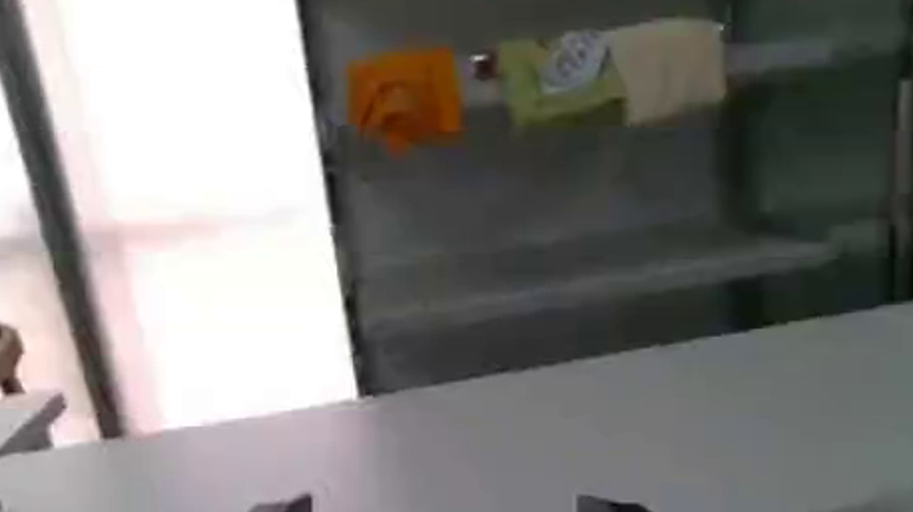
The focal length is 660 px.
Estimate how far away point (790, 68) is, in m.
1.16
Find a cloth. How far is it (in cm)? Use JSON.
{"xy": [407, 94], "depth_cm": 104.1}
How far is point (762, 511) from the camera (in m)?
0.36
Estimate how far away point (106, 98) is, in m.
1.56
